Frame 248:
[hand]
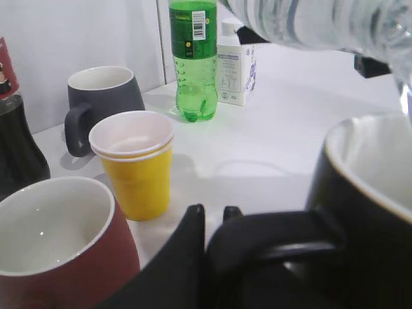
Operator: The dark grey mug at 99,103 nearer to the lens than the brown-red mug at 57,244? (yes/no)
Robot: no
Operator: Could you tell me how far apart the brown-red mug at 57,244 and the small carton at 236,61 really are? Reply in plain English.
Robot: Measured point to point, the brown-red mug at 57,244 and the small carton at 236,61 are 34.0 centimetres apart.
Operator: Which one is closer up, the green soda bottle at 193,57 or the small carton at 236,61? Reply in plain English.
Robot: Depth-wise, of the green soda bottle at 193,57 and the small carton at 236,61, the nearer is the green soda bottle.
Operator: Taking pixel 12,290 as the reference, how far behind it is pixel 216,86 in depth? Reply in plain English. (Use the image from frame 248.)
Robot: Pixel 216,86 is more remote from the camera than pixel 12,290 by 34.4 centimetres.
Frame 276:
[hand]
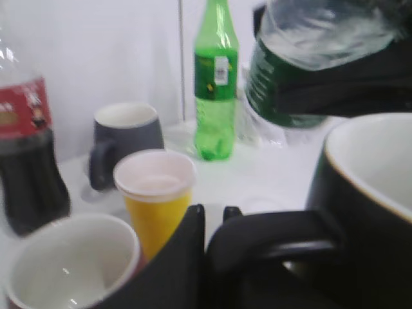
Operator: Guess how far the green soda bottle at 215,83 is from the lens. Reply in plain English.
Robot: Relative to the camera, the green soda bottle at 215,83 sits at a depth of 40.9 centimetres.
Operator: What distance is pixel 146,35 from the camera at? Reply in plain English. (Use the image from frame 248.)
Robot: Pixel 146,35 lies at roughly 52.4 centimetres from the camera.
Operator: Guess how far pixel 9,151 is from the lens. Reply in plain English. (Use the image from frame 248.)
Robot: The distance between the lens and pixel 9,151 is 29.0 centimetres.
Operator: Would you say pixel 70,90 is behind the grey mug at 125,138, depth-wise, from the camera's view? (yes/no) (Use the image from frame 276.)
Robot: yes
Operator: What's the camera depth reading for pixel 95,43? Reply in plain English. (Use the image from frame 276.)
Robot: Looking through the camera, pixel 95,43 is about 44.5 centimetres away.
